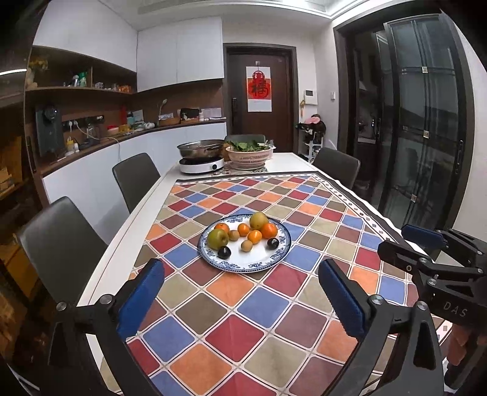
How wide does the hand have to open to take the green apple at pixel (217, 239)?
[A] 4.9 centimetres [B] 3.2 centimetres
A
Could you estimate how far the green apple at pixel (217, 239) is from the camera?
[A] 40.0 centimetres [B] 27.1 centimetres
A
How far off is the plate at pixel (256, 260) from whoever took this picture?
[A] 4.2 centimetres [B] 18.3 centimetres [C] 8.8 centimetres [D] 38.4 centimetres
D
